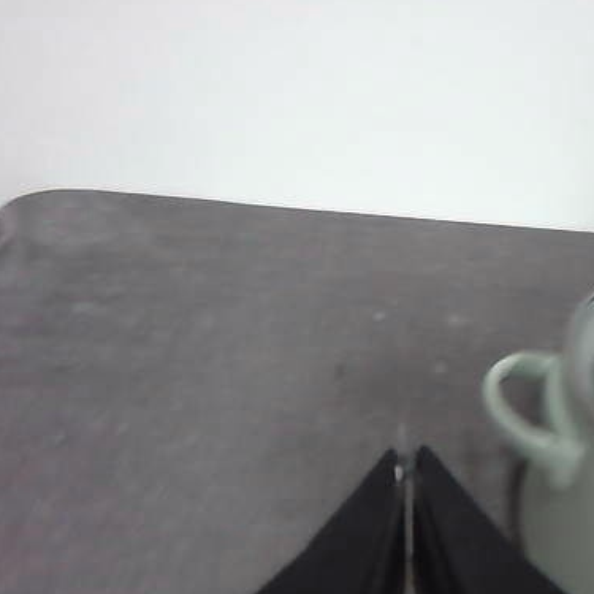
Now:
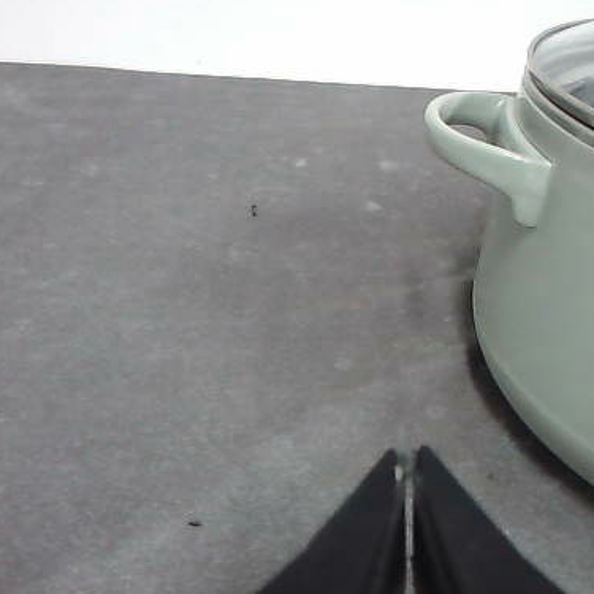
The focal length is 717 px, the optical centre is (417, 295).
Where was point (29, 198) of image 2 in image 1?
[158, 353]
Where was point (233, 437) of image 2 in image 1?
out of view
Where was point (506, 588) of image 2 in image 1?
on the gripper
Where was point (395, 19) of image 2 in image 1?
[469, 168]
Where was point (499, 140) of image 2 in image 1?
[542, 405]
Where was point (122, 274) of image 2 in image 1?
[232, 440]
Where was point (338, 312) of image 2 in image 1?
hidden
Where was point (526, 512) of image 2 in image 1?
out of view
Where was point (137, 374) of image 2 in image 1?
[244, 547]
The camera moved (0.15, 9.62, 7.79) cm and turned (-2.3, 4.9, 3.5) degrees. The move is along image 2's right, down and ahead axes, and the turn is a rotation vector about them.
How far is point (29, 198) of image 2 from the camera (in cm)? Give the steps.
Same point in image 1: (158, 353)
Lens distortion: small
Without the rotation = (158, 353) rotated by (2.3, -4.9, -3.5) degrees = (91, 344)
Disparity in y = 344 - 198 = 146 px
Pixels from centre = 344 - 295 = 49 px
Depth = (focal length × move down - pixels from centre × move ahead) / disparity = (717 × 9.62 - 49 × 7.79) / 146 = (6897.54 - 381.71) / 146 = 6515.83 / 146 = 44.6 cm
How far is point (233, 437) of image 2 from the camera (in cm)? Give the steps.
Same point in image 1: out of view, so can't triangulate
Estimated depth ≈ 29.2 cm
